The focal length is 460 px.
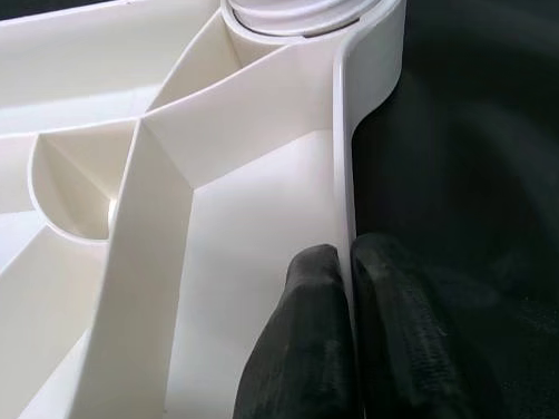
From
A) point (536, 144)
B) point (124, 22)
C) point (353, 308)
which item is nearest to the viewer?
point (353, 308)

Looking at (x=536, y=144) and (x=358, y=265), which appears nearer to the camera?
(x=358, y=265)

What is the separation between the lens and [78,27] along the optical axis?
0.207 meters

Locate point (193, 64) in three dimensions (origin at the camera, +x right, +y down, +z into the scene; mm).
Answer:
(-33, -56, 181)

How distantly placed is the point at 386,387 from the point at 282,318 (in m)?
0.018

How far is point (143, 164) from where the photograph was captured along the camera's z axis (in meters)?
0.156

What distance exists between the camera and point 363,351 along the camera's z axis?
2.64 inches

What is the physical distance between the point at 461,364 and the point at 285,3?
12.1 centimetres

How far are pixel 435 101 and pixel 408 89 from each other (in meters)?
0.013

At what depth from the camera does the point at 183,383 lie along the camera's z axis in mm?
133

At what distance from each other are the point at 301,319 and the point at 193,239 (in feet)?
0.355

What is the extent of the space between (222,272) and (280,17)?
84 millimetres

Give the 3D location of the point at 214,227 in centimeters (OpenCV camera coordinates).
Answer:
(-2.3, 0.7, 16.6)

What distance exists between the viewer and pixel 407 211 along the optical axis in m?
0.153

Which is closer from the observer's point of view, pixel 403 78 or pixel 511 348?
pixel 511 348

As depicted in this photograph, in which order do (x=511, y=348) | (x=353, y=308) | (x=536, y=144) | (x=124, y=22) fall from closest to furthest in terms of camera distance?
(x=353, y=308)
(x=511, y=348)
(x=536, y=144)
(x=124, y=22)

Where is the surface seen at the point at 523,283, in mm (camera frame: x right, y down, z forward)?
(70, 21, 124)

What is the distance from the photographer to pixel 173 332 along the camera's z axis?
145mm

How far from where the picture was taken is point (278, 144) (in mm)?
173

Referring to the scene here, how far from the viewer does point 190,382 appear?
132mm

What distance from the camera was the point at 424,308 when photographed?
2.50 inches

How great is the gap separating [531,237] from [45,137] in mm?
168
